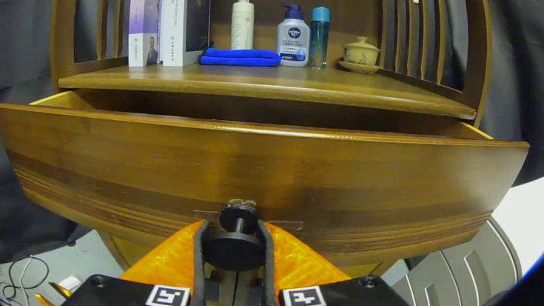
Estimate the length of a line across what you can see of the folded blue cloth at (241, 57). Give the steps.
Actual size ≈ 13.1 cm
Edge pixels: (201, 56), (280, 58)
Apparent size = √((280 - 201)² + (58 - 56)²) = 79 px
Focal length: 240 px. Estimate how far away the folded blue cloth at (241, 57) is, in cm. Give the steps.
Distance from the camera = focal length × actual size / apparent size = 240 × 13.1 / 79 = 39.8 cm
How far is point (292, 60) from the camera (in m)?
0.422
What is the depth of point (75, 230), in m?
0.773
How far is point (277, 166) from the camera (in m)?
0.129
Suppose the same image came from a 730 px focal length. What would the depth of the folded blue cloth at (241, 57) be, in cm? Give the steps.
Distance from the camera = focal length × actual size / apparent size = 730 × 13.1 / 79 = 121.1 cm
